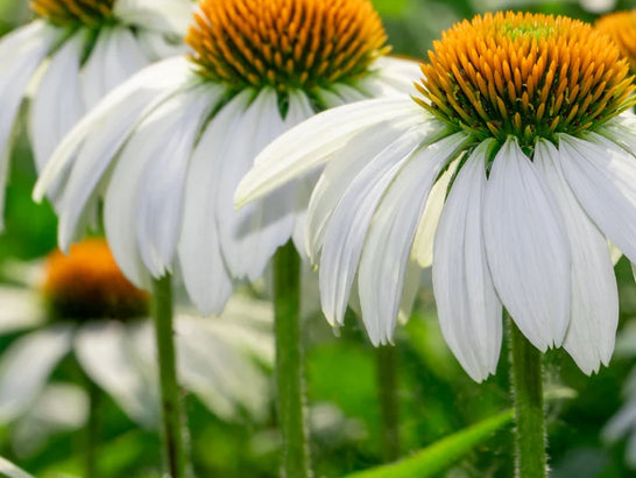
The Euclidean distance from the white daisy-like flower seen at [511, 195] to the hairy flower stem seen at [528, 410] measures 3.4 cm.
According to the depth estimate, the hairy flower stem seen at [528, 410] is 28.8 cm from the camera.
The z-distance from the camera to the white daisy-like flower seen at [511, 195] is 28.1 cm.
